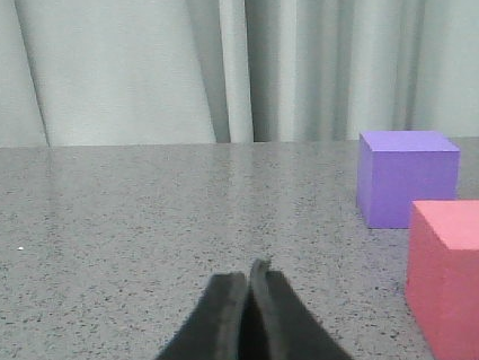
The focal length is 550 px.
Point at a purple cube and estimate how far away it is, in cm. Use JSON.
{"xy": [406, 166], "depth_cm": 39.3}
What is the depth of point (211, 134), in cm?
65.7
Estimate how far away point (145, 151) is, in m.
0.623
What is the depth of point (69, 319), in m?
0.303
